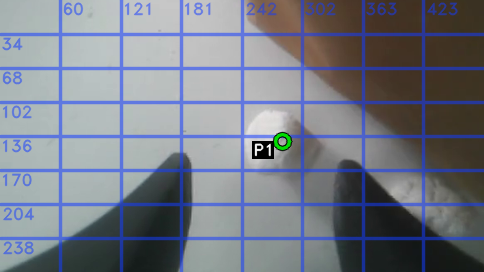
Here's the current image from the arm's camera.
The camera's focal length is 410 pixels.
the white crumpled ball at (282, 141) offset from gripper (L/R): right 6 mm
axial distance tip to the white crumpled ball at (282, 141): 10 mm
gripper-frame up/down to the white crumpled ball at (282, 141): up 9 mm
